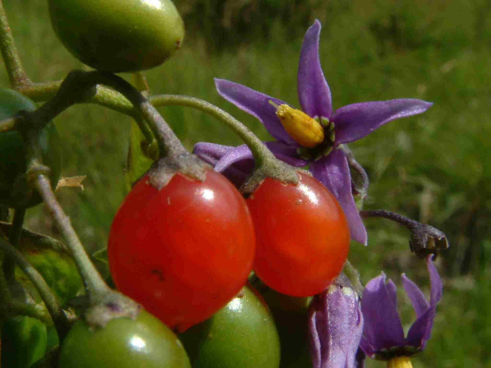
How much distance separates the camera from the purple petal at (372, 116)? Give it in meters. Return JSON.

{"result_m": 0.074}

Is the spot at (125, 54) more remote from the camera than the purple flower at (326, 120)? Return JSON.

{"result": false}

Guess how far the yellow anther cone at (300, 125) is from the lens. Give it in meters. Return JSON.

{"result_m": 0.074}

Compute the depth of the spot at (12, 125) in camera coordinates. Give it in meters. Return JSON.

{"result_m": 0.055}

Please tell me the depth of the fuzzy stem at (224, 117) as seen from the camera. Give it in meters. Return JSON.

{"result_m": 0.059}

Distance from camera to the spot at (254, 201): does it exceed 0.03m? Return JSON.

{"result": true}

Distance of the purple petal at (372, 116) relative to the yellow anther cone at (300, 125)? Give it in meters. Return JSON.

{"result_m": 0.006}

